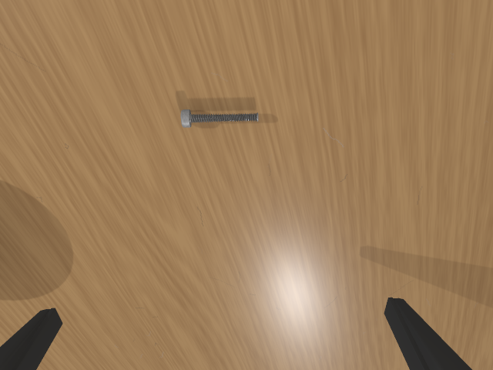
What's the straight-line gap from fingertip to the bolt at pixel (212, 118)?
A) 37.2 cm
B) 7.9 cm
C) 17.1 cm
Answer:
B
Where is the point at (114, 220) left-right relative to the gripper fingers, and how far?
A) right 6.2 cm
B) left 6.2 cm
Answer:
B
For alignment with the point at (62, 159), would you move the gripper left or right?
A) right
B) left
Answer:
B
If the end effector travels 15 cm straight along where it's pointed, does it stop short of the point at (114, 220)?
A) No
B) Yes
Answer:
A
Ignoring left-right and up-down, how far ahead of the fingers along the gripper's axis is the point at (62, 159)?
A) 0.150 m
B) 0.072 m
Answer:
B
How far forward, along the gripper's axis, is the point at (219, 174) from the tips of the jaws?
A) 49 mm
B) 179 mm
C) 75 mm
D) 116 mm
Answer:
C
